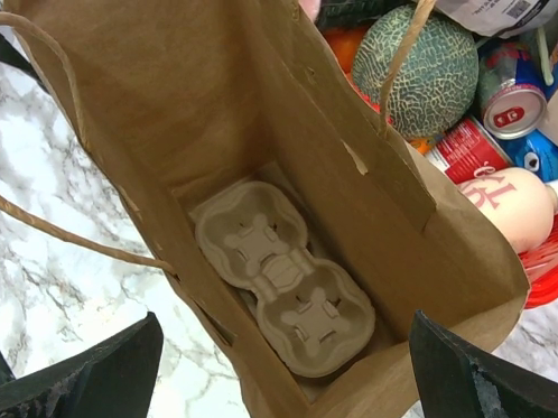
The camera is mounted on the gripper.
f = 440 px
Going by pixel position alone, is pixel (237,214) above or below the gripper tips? Above
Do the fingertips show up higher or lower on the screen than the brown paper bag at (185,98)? Lower
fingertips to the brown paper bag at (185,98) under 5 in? No
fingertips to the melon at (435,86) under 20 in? Yes
